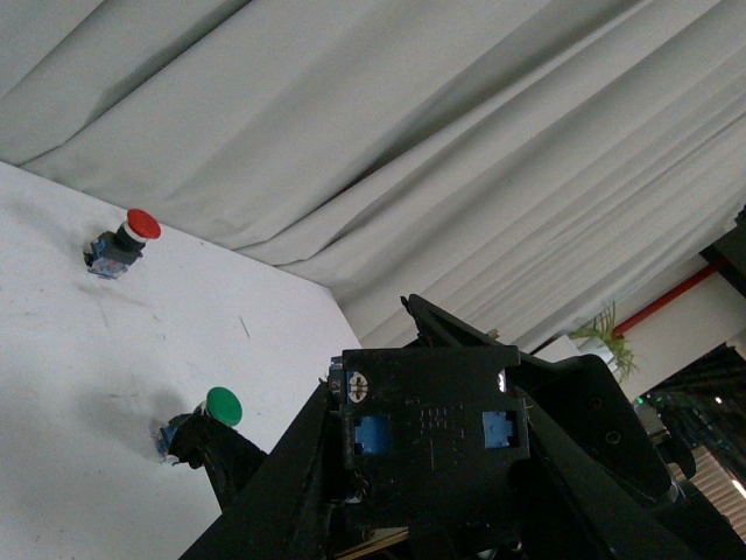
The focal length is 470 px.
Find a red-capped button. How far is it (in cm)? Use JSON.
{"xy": [143, 224], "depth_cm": 47.7}
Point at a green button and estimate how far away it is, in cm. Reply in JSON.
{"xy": [224, 407], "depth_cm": 40.8}
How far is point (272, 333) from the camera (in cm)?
72.2
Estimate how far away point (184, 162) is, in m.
0.56
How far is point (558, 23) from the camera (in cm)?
66.1
